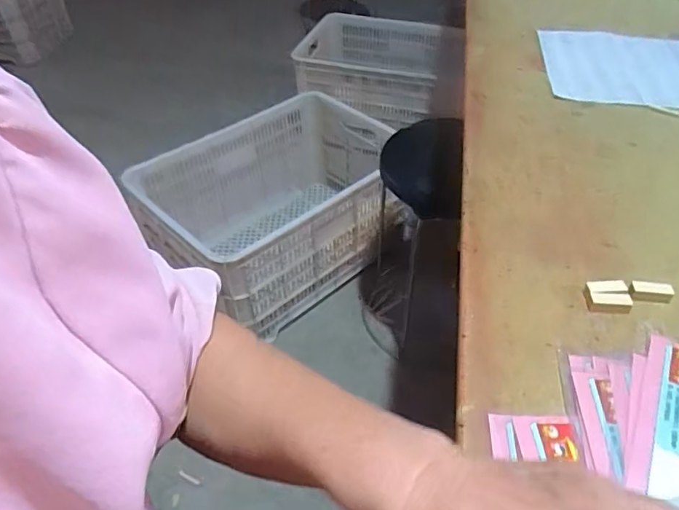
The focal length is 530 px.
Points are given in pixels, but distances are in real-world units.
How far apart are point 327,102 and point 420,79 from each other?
1.235 feet

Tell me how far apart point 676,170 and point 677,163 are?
0.014m

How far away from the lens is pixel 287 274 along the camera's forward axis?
123.8 centimetres

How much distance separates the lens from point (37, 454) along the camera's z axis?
19.1 cm

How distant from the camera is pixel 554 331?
378mm

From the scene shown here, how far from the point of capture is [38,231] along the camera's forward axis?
0.664ft

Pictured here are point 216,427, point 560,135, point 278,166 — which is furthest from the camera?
point 278,166

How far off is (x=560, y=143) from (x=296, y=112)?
3.687 feet

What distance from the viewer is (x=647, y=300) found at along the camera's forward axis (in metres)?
0.394

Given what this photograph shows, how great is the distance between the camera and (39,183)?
0.663 feet

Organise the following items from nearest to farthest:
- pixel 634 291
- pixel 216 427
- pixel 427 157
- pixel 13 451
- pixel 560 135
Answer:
pixel 13 451 < pixel 216 427 < pixel 634 291 < pixel 560 135 < pixel 427 157

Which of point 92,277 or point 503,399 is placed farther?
point 503,399

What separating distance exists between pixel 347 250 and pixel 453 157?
0.479 m

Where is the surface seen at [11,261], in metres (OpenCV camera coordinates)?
(-0.116, 0.002, 0.194)

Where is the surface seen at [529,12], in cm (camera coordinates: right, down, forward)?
(32.6, -41.6, 88.2)

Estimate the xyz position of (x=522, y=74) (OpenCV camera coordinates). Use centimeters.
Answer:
(25.4, -24.9, 71.2)

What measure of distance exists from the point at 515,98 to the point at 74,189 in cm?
57.8

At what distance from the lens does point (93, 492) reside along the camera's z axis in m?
0.204

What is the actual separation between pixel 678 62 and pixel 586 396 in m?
0.582

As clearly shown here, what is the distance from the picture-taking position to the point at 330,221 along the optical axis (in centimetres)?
122.8

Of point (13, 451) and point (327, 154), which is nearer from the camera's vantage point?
point (13, 451)

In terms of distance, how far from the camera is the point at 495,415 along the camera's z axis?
327 mm
